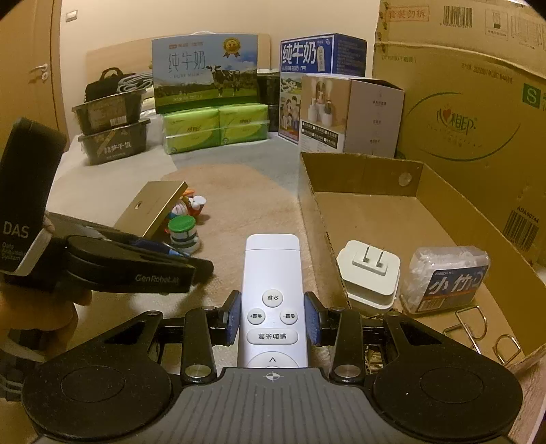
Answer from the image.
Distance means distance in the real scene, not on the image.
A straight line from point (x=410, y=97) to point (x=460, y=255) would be 31 cm long.
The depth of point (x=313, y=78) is 37 cm.
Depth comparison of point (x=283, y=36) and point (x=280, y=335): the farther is point (x=283, y=36).
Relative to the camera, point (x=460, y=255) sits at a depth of 18 cm.
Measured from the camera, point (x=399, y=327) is 8 cm away.
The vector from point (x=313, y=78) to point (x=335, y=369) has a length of 43 cm.
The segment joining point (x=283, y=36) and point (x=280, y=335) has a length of 196 cm.
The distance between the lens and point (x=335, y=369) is 6 cm.
